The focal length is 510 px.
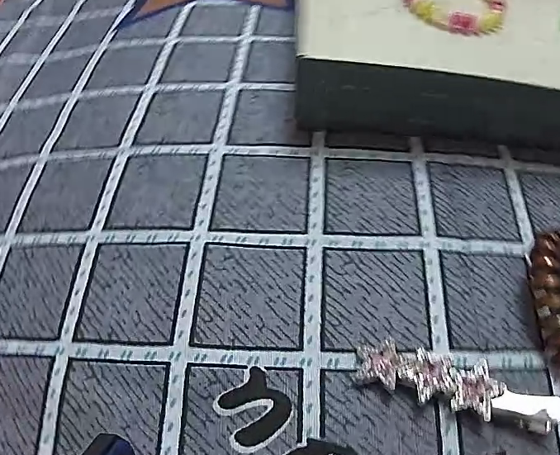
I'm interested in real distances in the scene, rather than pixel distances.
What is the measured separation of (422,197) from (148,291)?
102mm

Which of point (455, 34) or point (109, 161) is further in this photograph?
point (455, 34)

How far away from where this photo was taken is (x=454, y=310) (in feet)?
0.502

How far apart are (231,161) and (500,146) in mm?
112

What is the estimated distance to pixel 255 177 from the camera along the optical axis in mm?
190

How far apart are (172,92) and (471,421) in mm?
182

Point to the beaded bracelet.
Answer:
(453,2)

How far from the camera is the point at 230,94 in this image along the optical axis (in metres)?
0.222

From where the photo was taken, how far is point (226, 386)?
0.140 metres

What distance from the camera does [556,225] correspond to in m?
0.175

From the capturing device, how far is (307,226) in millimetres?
175

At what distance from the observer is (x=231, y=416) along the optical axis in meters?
0.135

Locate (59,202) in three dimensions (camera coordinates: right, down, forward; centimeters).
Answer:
(-8.6, -1.1, 18.6)

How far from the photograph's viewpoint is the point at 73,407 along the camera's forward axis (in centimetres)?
13.6

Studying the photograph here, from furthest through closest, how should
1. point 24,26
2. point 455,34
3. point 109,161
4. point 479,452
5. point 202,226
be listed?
point 24,26
point 455,34
point 109,161
point 202,226
point 479,452

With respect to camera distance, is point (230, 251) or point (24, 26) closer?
point (230, 251)

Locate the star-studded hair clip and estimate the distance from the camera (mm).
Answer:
[445, 381], 136 mm

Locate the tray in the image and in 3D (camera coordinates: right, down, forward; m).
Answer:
(507, 112), at (0.089, -0.048, 0.186)

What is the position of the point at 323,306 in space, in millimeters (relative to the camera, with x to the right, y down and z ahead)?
(13, 24, 155)

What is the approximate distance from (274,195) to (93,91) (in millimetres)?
114
